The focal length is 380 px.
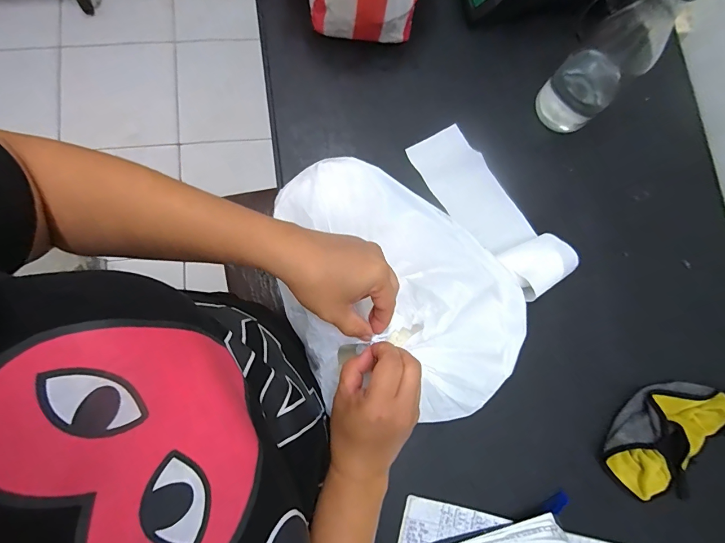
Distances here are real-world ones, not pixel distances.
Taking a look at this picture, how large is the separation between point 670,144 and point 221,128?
4.316 feet

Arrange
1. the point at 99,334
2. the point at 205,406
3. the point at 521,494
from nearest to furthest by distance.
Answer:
the point at 99,334 < the point at 205,406 < the point at 521,494

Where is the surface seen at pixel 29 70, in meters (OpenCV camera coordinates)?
(-1.175, -0.710, 1.335)

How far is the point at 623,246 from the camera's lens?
2.053 ft

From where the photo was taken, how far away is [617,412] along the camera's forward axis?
0.573m

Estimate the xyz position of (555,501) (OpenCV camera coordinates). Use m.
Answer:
(0.279, 0.332, 0.547)

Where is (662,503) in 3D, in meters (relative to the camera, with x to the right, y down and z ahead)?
(0.444, 0.343, 0.560)

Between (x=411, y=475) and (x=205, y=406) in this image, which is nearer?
(x=205, y=406)

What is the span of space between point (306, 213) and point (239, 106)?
1.183 m

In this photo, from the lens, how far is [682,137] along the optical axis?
636 mm

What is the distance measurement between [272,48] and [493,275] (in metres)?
0.533

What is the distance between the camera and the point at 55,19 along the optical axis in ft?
4.396

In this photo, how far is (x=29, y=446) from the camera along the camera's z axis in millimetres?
154

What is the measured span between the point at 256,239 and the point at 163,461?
0.541ft

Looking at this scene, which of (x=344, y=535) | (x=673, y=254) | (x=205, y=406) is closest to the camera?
(x=205, y=406)

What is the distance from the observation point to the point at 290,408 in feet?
1.021

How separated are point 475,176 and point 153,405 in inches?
22.33

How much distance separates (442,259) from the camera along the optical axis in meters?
0.418

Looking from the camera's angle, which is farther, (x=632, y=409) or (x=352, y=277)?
(x=632, y=409)

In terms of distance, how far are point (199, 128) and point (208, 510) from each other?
4.775 ft

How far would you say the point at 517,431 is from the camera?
561 mm

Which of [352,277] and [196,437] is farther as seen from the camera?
[352,277]

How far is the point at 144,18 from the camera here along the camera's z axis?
1.366 meters
